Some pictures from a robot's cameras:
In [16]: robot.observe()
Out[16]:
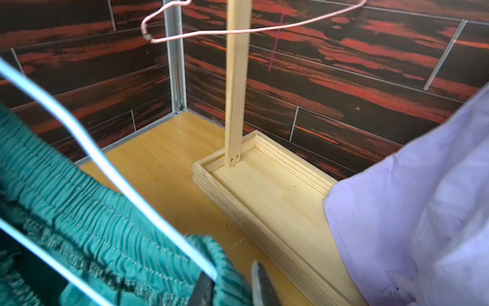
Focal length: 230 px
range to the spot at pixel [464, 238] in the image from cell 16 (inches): 9
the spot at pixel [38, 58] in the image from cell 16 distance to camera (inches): 19
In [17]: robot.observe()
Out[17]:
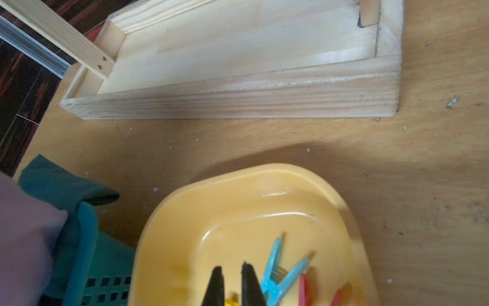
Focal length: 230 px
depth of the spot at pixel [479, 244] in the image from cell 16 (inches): 9
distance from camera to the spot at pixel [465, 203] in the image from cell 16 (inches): 11
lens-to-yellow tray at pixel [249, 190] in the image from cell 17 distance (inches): 7
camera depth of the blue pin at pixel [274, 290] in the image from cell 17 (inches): 7
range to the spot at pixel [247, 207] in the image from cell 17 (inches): 8
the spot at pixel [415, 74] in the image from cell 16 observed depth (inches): 18
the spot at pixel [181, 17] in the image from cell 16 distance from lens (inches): 28
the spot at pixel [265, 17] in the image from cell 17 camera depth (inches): 12
